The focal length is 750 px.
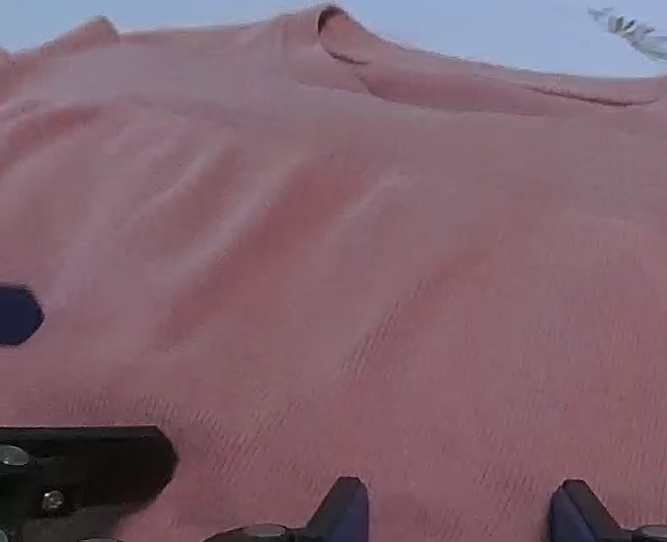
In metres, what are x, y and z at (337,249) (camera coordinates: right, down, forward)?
(0.001, -0.007, 0.230)

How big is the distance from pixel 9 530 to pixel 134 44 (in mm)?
299

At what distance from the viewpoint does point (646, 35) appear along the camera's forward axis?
0.342 m

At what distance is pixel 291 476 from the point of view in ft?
0.564

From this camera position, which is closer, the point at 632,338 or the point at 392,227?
the point at 632,338

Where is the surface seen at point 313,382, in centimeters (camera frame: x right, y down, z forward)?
(-0.5, 2.9, 19.3)

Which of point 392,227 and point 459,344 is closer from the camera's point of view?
point 459,344

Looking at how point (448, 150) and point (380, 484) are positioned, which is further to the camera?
point (448, 150)

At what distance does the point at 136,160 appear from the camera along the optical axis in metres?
0.277

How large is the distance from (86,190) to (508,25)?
221mm

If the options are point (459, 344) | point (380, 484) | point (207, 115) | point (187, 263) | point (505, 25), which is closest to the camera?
point (380, 484)

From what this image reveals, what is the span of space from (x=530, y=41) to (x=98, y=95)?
20.4 cm

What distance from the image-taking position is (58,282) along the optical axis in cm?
23.1

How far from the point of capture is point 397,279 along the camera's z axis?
218 millimetres

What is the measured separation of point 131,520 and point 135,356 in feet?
0.168

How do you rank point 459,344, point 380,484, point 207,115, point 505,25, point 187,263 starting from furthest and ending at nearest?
point 505,25
point 207,115
point 187,263
point 459,344
point 380,484

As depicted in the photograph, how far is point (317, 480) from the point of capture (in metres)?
0.171

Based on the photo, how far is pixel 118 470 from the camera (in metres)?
0.156

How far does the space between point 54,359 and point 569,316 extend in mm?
147

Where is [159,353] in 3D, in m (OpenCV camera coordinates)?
(-0.049, 0.022, 0.203)

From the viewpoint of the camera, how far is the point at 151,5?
0.421m

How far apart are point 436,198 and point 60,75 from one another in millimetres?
214

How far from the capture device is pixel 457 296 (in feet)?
0.692
